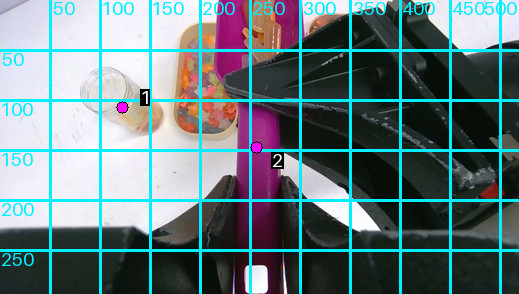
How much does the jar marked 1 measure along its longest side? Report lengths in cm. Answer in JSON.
{"estimate_cm": 13}
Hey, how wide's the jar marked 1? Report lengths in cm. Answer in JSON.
{"estimate_cm": 6}
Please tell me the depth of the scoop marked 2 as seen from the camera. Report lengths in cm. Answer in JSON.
{"estimate_cm": 13}
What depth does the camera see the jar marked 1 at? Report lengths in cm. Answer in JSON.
{"estimate_cm": 34}
